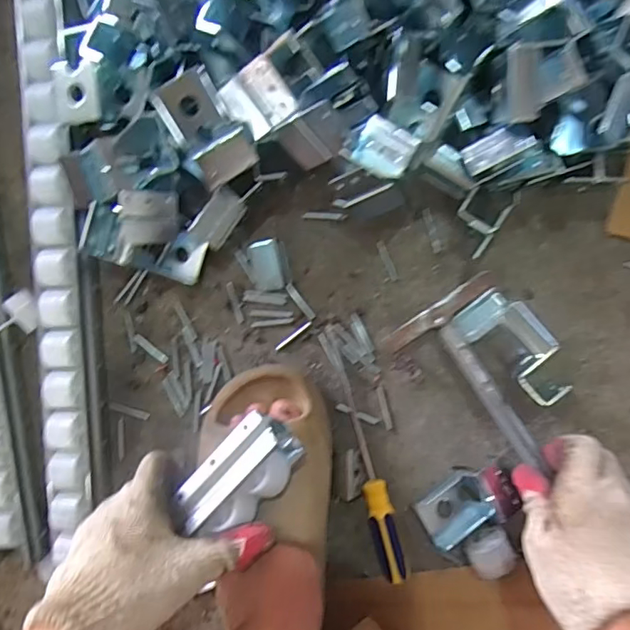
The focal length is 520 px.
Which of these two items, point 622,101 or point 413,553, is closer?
point 622,101

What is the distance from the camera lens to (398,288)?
45.5 centimetres

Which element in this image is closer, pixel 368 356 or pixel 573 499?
pixel 573 499

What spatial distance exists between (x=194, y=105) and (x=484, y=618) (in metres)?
0.493

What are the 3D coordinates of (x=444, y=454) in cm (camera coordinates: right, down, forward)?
(11.4, 12.3, 45.7)

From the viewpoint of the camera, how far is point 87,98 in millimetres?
421

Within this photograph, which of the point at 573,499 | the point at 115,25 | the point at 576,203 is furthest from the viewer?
the point at 576,203

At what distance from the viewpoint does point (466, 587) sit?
450mm

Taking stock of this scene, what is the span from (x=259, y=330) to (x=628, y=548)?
12.53 inches

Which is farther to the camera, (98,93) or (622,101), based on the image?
(98,93)

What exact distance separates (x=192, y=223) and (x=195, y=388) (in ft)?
0.493

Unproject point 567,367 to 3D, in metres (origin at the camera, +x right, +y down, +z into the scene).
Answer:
(0.216, 0.045, 0.443)

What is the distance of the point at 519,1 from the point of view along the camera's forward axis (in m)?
0.339

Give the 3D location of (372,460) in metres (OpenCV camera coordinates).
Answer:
(0.051, 0.129, 0.460)

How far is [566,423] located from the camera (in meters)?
0.444

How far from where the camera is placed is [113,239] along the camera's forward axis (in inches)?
17.96

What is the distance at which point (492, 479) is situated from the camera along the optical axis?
43.2cm

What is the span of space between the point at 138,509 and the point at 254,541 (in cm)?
8.3

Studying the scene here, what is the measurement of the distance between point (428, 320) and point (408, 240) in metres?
0.073

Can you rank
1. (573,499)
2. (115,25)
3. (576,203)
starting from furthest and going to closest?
(576,203), (115,25), (573,499)

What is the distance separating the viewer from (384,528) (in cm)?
44.1

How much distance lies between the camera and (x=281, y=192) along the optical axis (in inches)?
18.43

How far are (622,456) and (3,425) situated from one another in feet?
1.773
